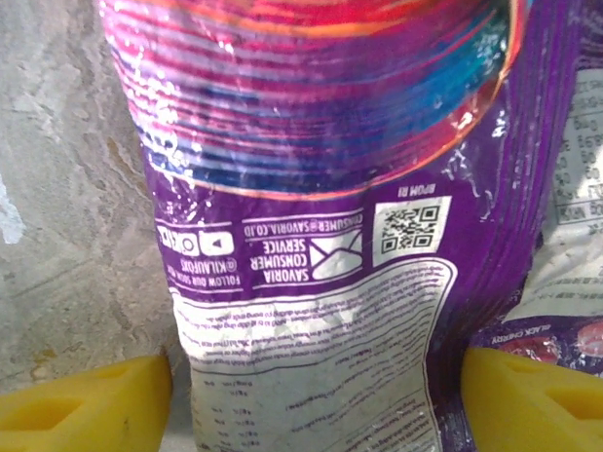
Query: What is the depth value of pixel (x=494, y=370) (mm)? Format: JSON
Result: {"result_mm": 76}
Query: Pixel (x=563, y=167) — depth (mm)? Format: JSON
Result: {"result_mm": 67}
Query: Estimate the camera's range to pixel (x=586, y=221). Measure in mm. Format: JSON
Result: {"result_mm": 70}
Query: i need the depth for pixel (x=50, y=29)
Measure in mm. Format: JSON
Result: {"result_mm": 68}
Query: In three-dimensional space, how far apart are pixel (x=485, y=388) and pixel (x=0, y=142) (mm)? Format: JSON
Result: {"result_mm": 107}
